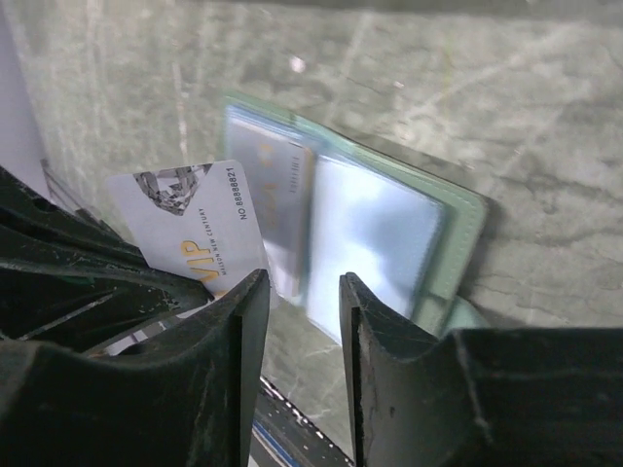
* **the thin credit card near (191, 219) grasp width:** 5.3 centimeters
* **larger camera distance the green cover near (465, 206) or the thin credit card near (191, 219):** the thin credit card
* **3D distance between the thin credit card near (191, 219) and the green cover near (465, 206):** 10.8 centimeters
